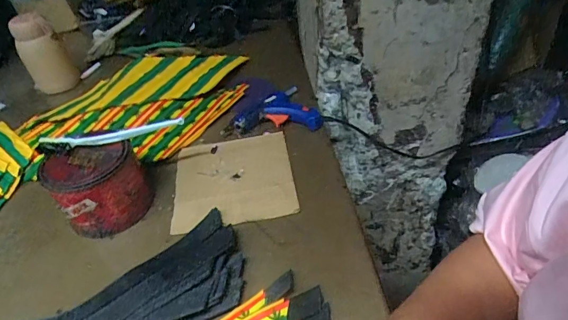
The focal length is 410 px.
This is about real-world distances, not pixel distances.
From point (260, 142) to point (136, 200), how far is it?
0.635 ft

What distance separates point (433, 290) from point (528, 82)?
0.645m

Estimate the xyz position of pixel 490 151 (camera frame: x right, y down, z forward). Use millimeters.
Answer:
(410, -16, 805)

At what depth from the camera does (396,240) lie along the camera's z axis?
2.568 feet

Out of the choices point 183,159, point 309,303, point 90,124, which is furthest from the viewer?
point 90,124

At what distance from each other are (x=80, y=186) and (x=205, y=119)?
0.739ft

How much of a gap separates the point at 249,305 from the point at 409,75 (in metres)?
0.352

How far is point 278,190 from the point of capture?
51.1 centimetres

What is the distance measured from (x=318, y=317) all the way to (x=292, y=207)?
14.3 cm

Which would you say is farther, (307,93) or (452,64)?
(307,93)

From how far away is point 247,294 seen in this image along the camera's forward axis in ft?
1.341

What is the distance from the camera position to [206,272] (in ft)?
1.342

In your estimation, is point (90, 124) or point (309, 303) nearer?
point (309, 303)

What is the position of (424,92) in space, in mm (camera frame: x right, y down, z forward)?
(193, -92, 560)

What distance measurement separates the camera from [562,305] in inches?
9.69

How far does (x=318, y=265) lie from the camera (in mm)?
425

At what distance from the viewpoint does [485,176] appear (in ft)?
2.418

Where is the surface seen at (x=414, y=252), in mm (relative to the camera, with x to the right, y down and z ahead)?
(264, 187, 823)

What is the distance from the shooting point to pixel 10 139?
66.0 centimetres

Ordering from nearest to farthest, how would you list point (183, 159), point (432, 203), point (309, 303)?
point (309, 303), point (183, 159), point (432, 203)

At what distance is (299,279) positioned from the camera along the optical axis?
16.27 inches

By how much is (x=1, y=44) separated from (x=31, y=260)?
674mm

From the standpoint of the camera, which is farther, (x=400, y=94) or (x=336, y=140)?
(x=336, y=140)
